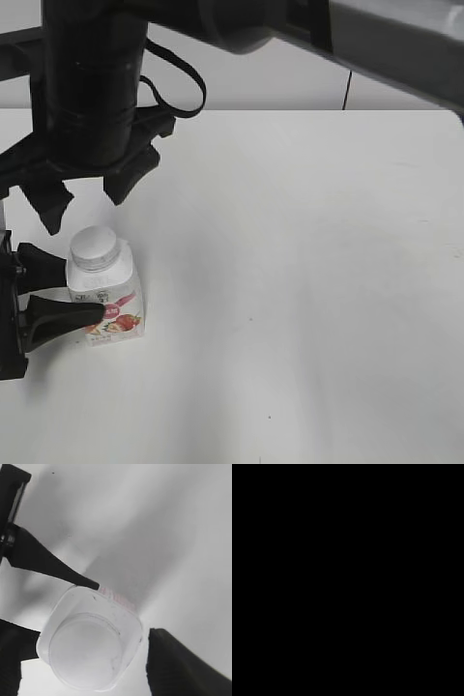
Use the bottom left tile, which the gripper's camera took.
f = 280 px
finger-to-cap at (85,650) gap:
3cm
